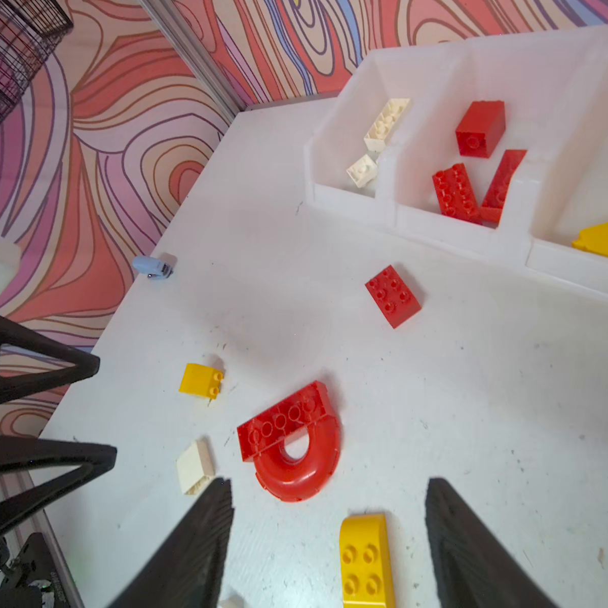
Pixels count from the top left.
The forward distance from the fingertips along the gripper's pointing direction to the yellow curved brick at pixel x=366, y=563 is 0.08 m.
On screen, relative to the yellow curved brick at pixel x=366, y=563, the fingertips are higher.
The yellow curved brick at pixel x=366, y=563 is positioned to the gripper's right.
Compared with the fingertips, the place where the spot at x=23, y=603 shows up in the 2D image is lower.
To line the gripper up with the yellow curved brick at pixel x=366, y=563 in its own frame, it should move 0.03 m right and 0.17 m down.
